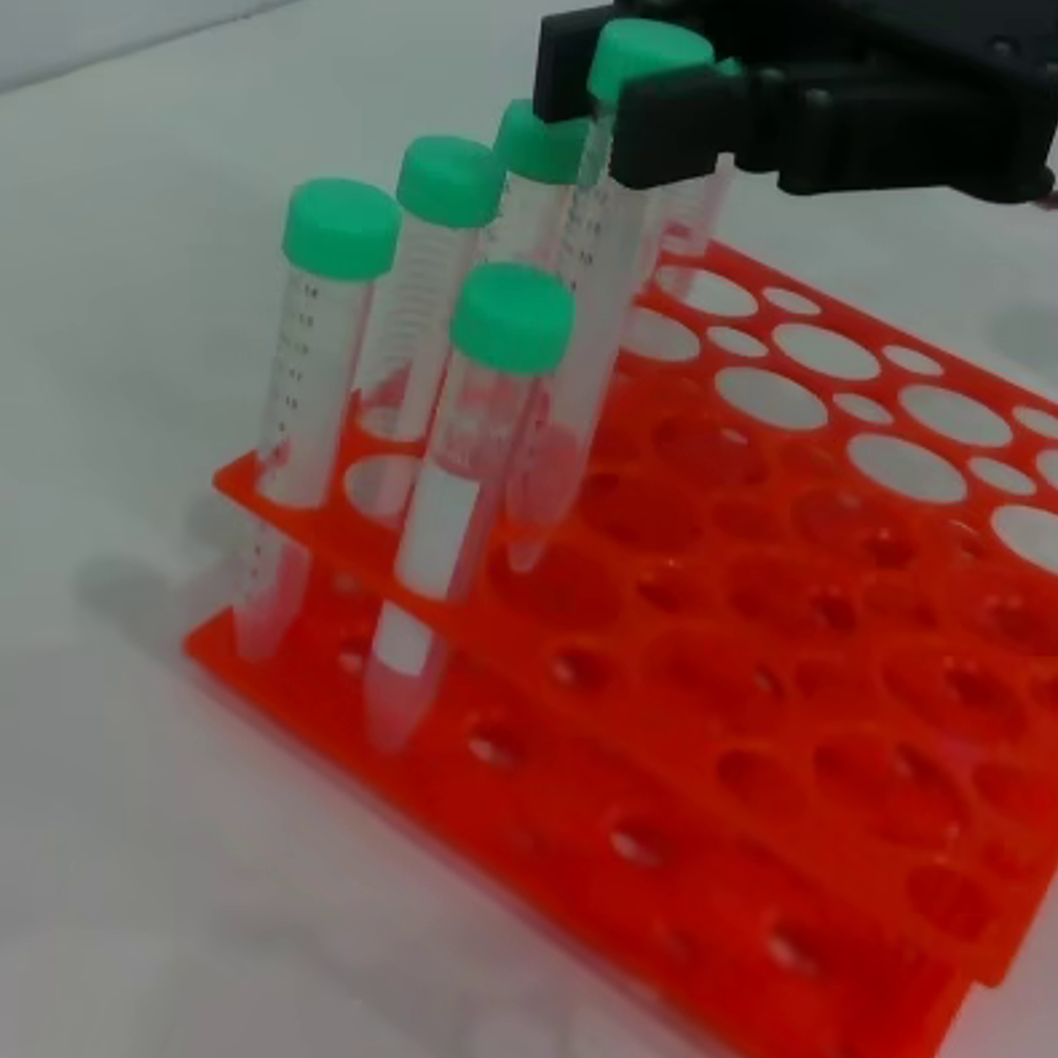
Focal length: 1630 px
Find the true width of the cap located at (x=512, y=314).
roughly 0.8 in
